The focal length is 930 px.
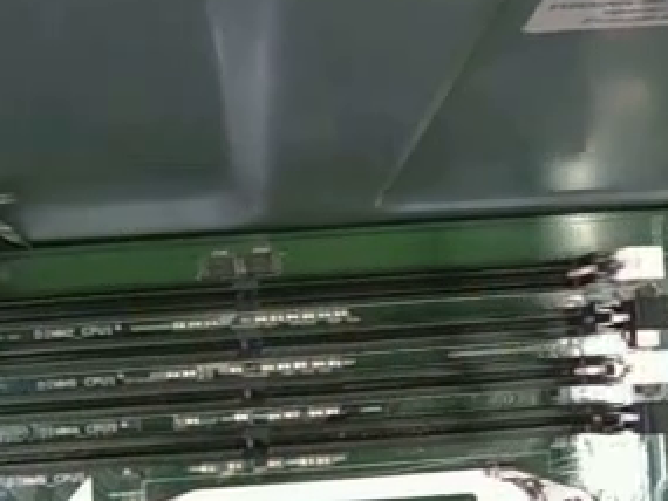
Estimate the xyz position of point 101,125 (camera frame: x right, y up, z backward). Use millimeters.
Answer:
(-32, 17, -129)

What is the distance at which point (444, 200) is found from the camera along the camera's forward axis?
188mm

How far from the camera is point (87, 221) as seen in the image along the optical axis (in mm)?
187

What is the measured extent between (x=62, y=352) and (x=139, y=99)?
0.282ft

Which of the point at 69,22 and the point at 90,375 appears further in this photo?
the point at 90,375

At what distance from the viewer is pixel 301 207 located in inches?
7.12

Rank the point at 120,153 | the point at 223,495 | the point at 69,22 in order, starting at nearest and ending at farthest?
the point at 69,22 → the point at 120,153 → the point at 223,495

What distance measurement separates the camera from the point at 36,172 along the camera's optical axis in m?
0.151

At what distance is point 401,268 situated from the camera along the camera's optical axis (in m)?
0.198

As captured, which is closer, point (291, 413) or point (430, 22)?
point (430, 22)

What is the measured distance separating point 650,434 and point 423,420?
4.5 cm

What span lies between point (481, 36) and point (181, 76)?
0.114ft

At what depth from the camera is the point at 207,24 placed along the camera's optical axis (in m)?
0.097

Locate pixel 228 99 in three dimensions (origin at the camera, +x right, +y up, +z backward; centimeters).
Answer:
(-1.4, 1.9, -12.1)

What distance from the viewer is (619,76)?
0.119m

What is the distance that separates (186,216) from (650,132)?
0.088 m

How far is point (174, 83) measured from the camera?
114 millimetres

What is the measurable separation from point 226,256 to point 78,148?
0.060 meters

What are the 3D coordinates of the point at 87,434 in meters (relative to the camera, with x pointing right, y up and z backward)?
(-0.051, -0.038, -0.188)

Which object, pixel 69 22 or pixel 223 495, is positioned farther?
pixel 223 495

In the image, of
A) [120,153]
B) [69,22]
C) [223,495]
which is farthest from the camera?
[223,495]

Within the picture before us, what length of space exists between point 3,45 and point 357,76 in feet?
0.132

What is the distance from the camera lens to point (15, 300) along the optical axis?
189 millimetres
